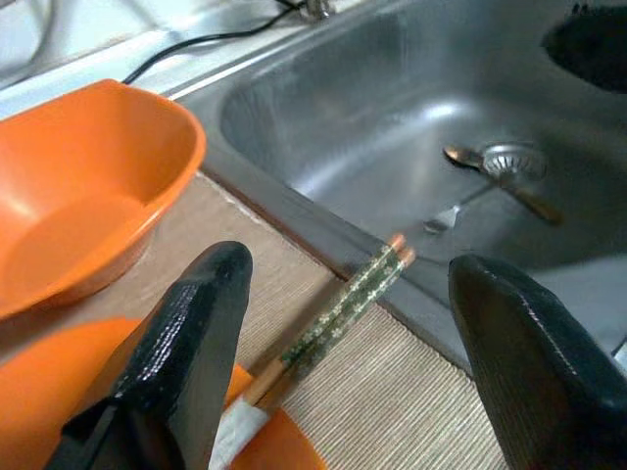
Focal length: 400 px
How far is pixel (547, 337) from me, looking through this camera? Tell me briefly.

That's 2.6 in.

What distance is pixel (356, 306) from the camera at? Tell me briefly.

Close to 6.4 in.

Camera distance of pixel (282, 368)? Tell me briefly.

Maybe 6.1 in.

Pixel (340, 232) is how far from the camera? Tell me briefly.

Somewhere near 9.2 in.

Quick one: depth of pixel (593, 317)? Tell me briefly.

It's 6.6 in away.

